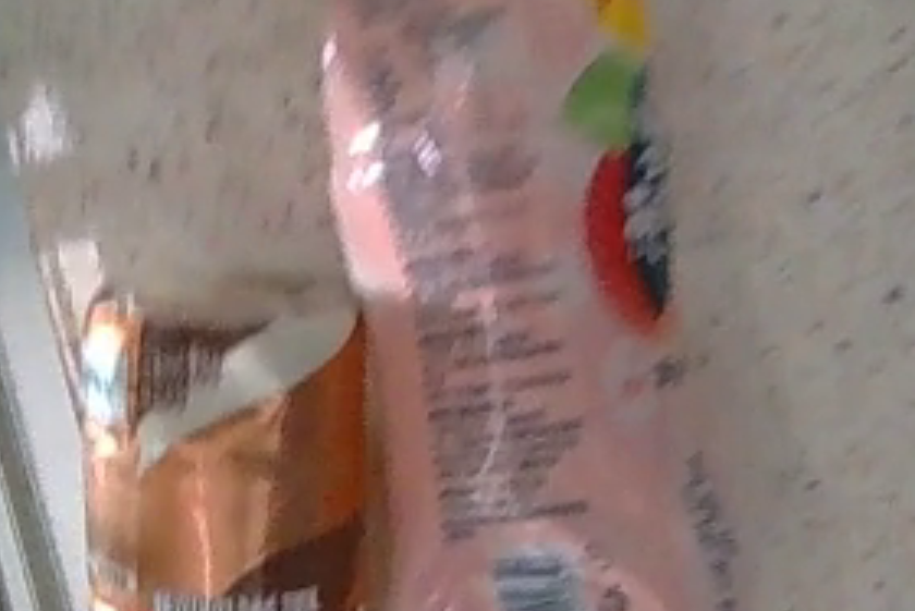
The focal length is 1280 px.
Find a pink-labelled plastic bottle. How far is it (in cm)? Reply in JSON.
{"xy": [563, 606], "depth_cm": 23.3}
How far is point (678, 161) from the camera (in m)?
0.295
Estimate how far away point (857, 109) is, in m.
0.290
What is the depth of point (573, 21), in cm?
24.1
